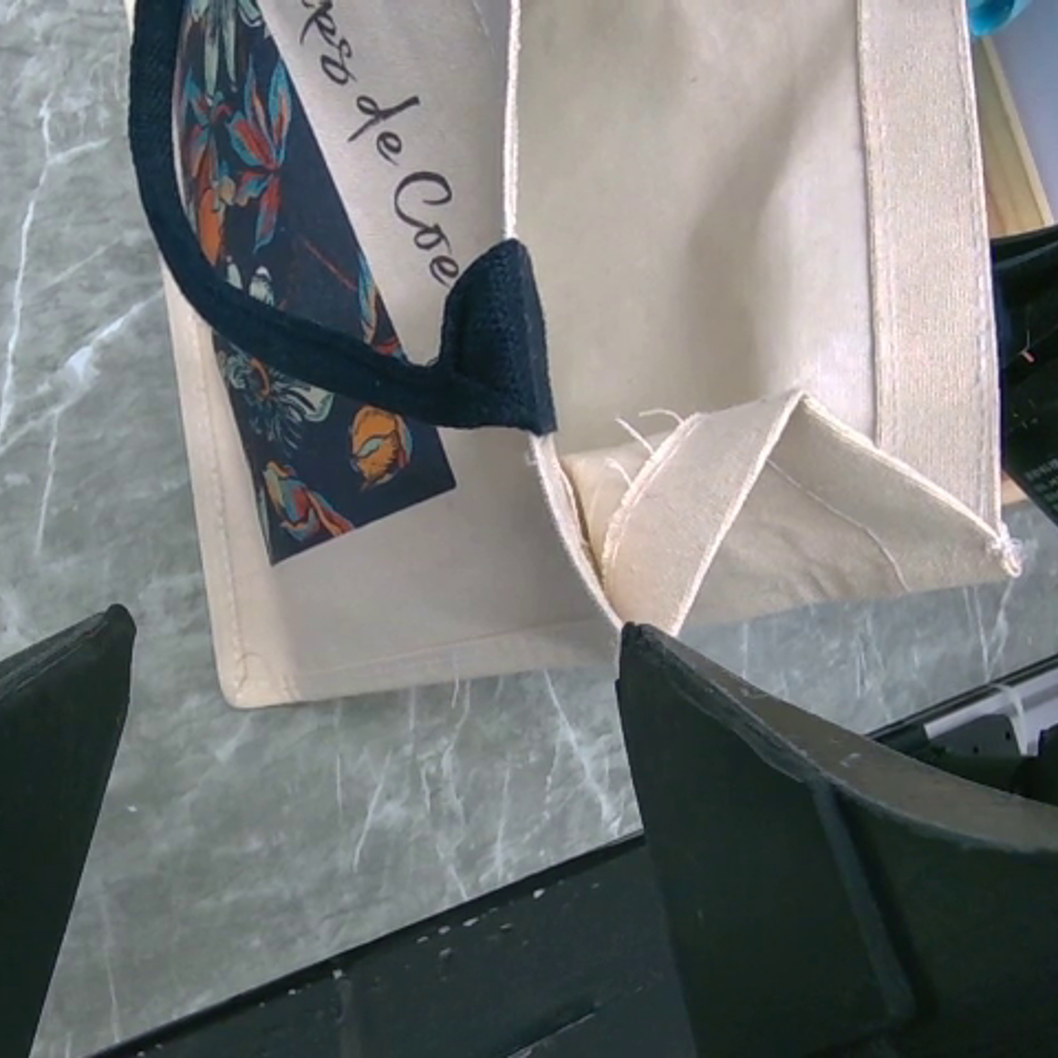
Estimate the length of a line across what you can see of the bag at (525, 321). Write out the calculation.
Physical size ~ 29.6 cm
Edges: (176, 355), (986, 277)
Size in the image = sqrt((986 - 176)**2 + (355 - 277)**2) = 814 px
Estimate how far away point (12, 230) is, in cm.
35.8
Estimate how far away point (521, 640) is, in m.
0.250
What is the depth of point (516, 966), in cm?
39.2
